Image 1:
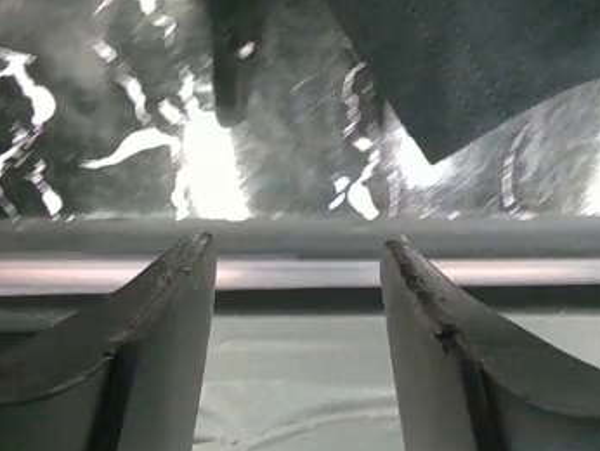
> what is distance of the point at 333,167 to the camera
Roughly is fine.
164 mm
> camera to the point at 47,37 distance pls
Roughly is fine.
138 mm
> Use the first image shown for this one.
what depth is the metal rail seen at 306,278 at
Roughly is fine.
203 mm
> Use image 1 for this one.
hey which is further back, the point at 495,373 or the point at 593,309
the point at 593,309
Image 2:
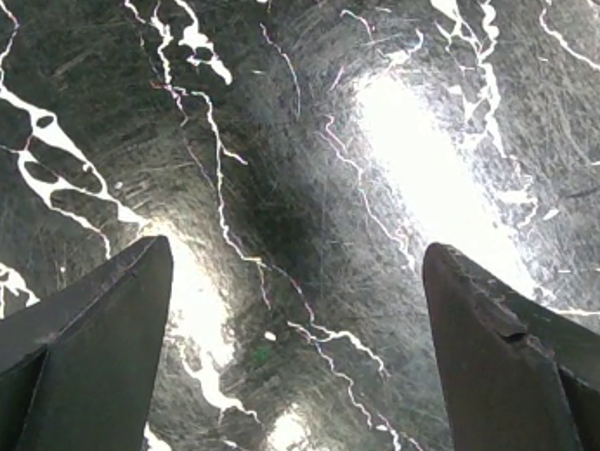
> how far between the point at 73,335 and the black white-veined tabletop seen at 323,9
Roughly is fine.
195 mm
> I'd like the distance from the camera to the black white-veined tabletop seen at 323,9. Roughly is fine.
255 mm
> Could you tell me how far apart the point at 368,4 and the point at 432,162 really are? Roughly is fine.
66 mm
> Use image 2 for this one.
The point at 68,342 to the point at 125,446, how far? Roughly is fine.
37 mm
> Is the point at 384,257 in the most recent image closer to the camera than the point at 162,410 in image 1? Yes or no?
no
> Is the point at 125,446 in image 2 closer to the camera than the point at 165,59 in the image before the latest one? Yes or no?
yes
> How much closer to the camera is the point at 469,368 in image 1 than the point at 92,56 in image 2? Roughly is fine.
176 mm
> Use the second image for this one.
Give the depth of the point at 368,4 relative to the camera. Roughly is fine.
255 mm
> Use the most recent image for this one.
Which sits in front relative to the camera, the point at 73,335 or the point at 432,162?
the point at 73,335
